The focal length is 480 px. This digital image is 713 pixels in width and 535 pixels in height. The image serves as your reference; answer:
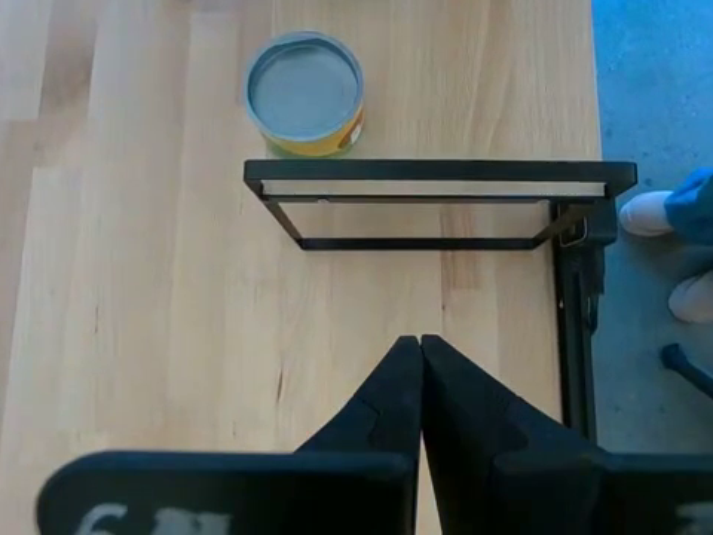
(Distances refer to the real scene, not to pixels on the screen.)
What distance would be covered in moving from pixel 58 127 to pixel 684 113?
1.337 meters

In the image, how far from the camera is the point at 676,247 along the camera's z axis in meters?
1.132

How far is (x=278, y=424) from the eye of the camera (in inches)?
15.79

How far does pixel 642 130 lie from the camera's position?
117.1cm

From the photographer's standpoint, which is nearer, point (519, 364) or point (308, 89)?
point (308, 89)

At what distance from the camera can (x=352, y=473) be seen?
35mm

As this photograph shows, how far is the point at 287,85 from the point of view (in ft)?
0.865

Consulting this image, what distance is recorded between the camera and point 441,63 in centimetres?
29.3

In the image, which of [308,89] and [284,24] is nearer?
[308,89]

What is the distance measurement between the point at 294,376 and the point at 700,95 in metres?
1.310

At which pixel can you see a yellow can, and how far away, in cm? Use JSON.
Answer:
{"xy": [303, 95], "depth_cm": 26.2}

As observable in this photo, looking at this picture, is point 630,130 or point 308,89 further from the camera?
point 630,130

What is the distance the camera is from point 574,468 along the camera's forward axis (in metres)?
0.040

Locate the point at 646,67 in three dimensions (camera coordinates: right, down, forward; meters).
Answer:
(0.740, -0.509, 1.199)

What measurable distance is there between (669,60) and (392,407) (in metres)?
1.488

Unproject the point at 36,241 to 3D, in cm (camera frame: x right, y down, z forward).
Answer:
(-29.0, -2.3, 44.1)

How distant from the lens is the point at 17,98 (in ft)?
1.538

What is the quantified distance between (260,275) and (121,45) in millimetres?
272
